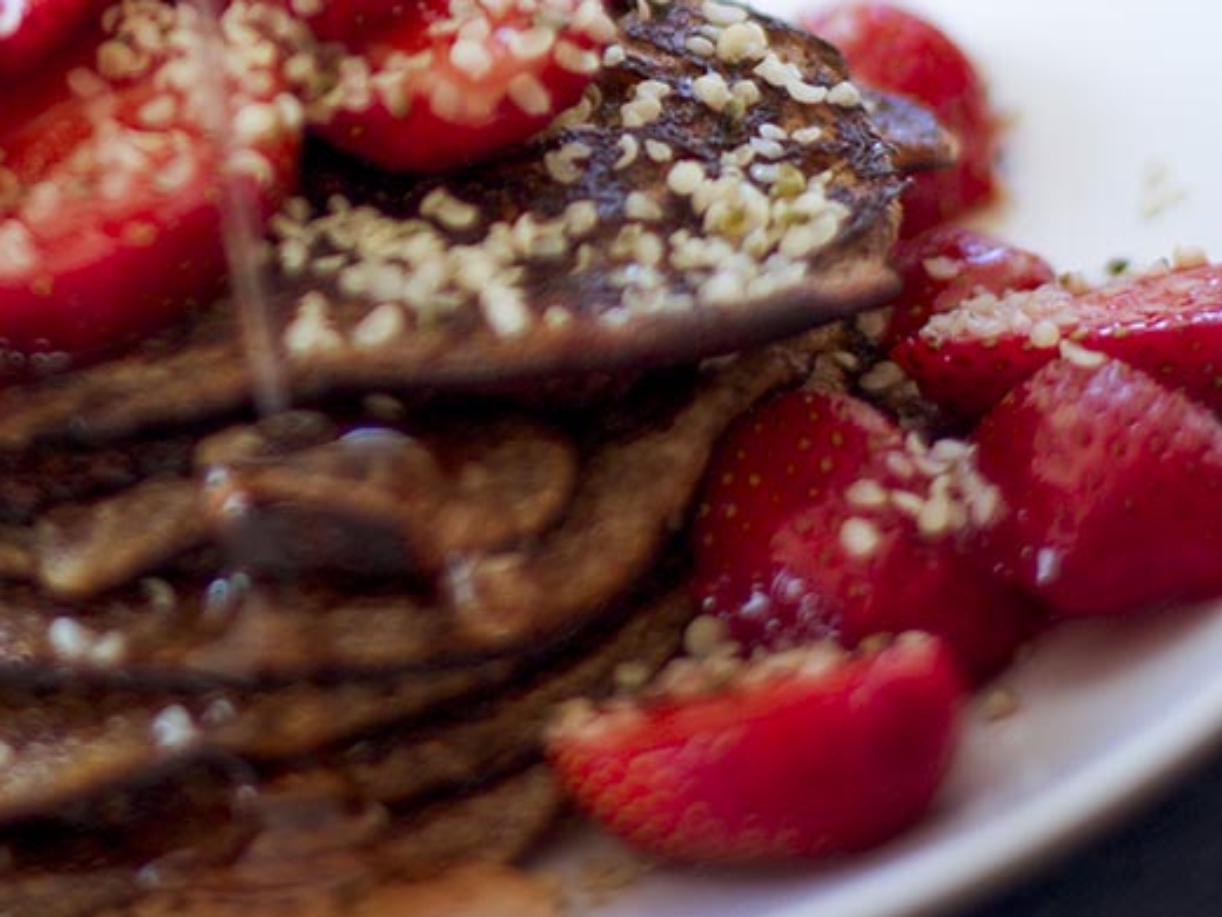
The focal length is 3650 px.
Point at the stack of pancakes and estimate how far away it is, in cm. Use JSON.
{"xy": [182, 518], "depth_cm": 29.4}
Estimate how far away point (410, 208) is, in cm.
31.0
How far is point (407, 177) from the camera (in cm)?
31.4
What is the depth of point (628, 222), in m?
0.306
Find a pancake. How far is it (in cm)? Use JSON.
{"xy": [356, 278], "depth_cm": 29.9}
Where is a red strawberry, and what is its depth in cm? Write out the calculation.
Pixel: (771, 755)
Edge pixels: (569, 791), (957, 725)
Size in the image = sqrt((957 - 569)^2 + (791 - 725)^2) = 394 px
Physical size: about 3.0 cm
Depth = focal length * physical size / size in the image = 3650 * 3.0 / 394 = 27.8 cm
